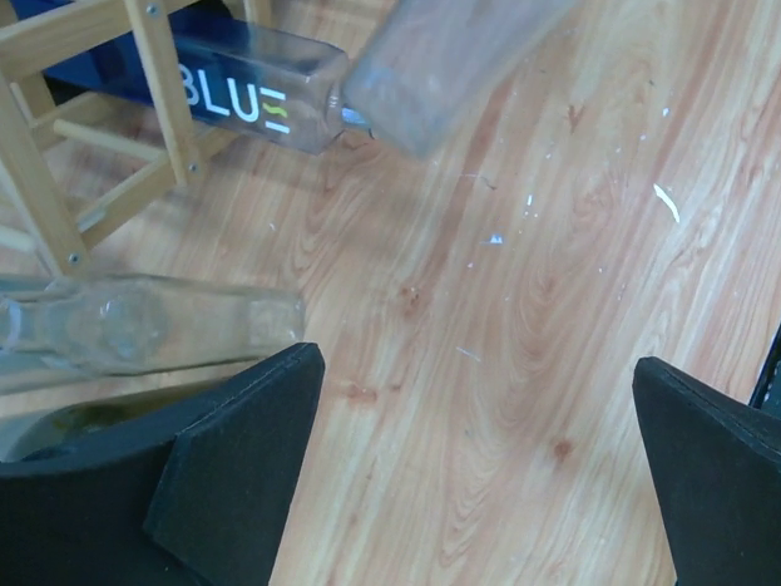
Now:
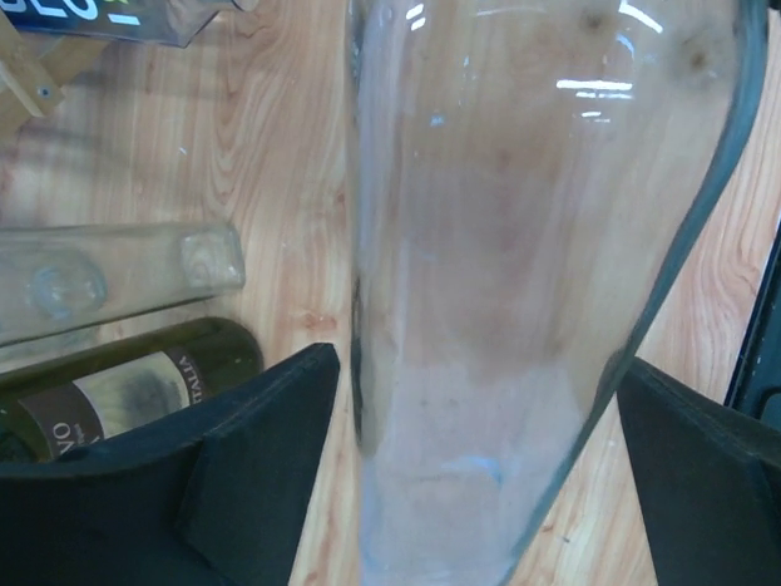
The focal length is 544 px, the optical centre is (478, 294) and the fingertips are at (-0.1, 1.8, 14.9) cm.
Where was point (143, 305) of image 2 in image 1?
[204, 357]
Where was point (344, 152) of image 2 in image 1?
[414, 253]
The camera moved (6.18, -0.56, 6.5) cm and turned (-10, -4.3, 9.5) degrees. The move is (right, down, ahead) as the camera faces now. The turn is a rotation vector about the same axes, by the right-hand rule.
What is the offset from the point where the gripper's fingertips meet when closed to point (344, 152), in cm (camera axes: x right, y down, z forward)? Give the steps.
Same point in image 1: (414, 253)
Lens distortion: small
Corrected for the turn = (414, 253) rotated by (10, 4.3, -9.5) degrees = (440, 164)
Shift in x = 440 - 344 = 96 px
Pixels from centre = 440 - 478 = -38 px
Depth = (focal length × move right - pixels from centre × move ahead) / shift = (544 × 6.18 - (-38) × 6.5) / 96 = (3361.92 - (-247)) / 96 = 3608.92 / 96 = 37.6 cm
Right of the camera = (x - centre x) × depth / focal length = (344 - 478) × 37.6 / 544 = -9.3 cm
Down from the camera = (y - centre y) × depth / focal length = (152 - 294) × 37.6 / 544 = -9.8 cm
From the fingertips = (right, down, depth) - fingertips = (-9.3, -9.8, 37.6) - (-0.1, 1.8, 14.9) = (-9.2, -11.6, 22.7) cm
Would closing now pinch that exact spot? no
